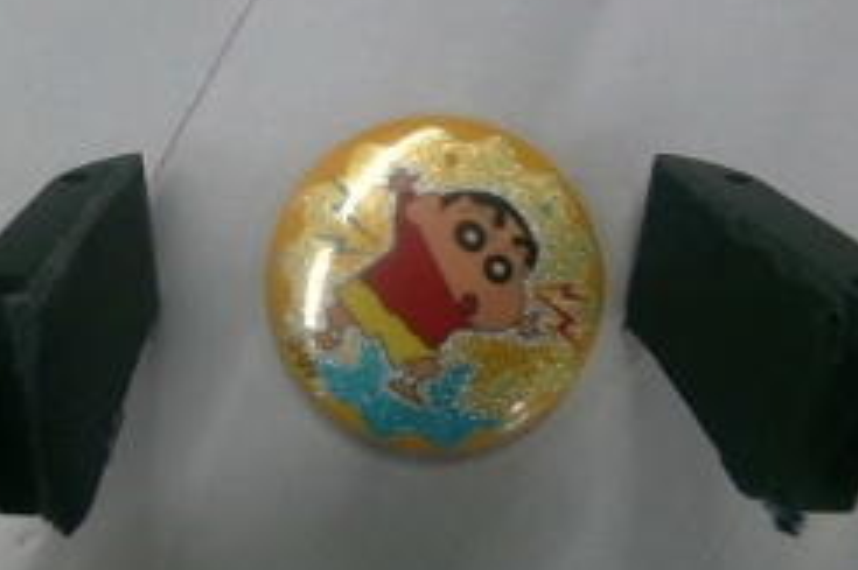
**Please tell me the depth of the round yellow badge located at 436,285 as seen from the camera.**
9.8 centimeters

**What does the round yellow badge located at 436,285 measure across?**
4.4 centimeters

